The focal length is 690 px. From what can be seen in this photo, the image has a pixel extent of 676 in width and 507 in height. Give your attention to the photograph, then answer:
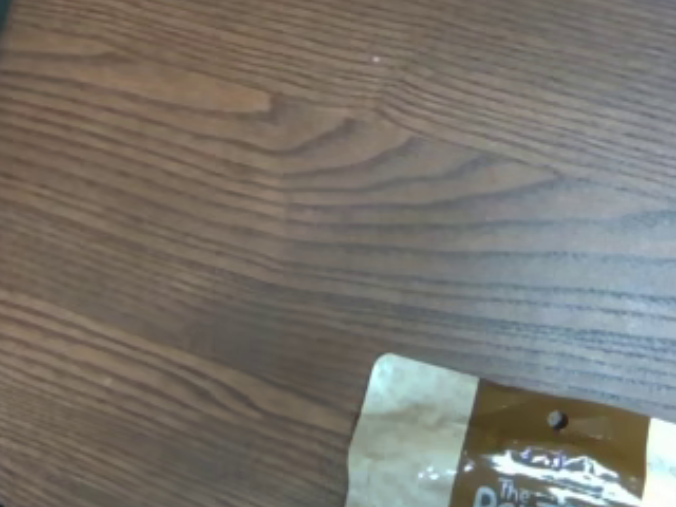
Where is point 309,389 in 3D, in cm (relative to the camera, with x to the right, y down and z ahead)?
(-1.2, 5.9, 29.6)

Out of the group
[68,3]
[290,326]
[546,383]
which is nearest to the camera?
[546,383]

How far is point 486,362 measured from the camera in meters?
0.286

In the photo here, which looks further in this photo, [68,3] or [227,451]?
[68,3]

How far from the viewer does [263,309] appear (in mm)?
304

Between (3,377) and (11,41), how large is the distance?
16.4 cm

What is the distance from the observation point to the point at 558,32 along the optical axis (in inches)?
11.72

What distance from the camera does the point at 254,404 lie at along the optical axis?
0.983 feet

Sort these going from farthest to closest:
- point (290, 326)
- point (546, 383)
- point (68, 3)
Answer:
point (68, 3) > point (290, 326) > point (546, 383)

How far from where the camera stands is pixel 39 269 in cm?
32.5

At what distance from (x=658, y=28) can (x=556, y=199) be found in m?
0.085

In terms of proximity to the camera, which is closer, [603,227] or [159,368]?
[603,227]

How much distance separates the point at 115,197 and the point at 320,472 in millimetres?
157

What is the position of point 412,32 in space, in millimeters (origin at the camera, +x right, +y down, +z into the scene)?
(33, -98, 309)

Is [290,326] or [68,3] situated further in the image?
[68,3]

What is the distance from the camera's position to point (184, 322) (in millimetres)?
310

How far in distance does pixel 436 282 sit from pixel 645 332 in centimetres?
8.8

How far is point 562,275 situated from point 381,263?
7.7 cm

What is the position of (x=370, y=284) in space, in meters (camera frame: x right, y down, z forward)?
(0.014, 0.013, 0.298)

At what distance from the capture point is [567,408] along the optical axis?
10.87 inches

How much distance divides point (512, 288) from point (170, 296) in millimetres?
152

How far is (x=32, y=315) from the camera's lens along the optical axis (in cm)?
32.3

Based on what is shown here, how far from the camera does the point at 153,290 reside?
1.031 feet
